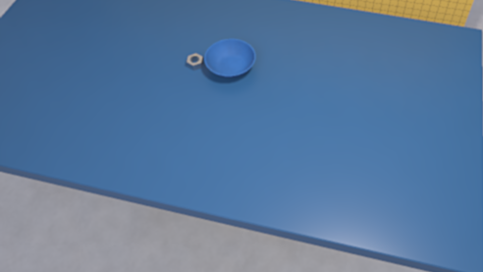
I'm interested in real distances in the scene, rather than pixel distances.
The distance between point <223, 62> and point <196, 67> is 0.06 m.
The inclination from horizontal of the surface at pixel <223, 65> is 2°.
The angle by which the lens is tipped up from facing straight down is 35°.
